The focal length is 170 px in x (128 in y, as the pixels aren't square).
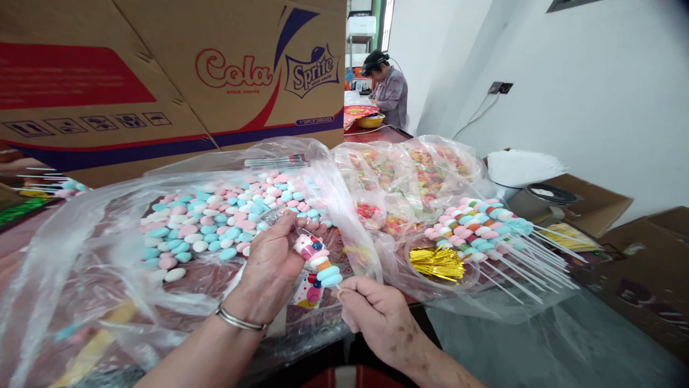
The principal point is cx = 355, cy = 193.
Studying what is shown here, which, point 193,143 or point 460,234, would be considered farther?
point 193,143

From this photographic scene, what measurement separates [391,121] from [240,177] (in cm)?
171.9

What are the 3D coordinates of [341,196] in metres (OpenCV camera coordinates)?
(-0.027, 0.008, 0.338)

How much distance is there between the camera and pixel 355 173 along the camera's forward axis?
438mm

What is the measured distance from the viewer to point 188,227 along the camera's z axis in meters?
0.330

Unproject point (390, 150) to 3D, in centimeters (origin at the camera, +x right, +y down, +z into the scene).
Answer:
(10.7, -17.1, 51.6)

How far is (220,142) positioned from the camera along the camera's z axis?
0.436m

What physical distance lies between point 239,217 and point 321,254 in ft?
0.804

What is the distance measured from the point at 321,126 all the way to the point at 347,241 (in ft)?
1.661

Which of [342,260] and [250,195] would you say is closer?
[342,260]

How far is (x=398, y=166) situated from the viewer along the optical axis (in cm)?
51.2

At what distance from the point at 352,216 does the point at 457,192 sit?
0.338 meters

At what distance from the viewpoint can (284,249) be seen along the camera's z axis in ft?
0.687

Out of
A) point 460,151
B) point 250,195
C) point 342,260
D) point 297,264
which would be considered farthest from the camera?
point 460,151

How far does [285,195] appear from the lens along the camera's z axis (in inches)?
15.10

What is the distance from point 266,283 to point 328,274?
0.227ft

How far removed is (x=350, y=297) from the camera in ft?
0.617

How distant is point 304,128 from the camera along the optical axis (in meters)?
0.551

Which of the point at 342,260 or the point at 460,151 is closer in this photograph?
the point at 342,260

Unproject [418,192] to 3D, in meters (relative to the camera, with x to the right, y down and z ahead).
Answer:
(0.172, -0.002, 0.463)

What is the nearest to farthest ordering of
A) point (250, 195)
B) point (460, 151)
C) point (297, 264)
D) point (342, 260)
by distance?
point (297, 264) < point (342, 260) < point (250, 195) < point (460, 151)

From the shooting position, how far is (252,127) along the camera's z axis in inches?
17.80

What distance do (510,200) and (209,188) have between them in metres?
0.689
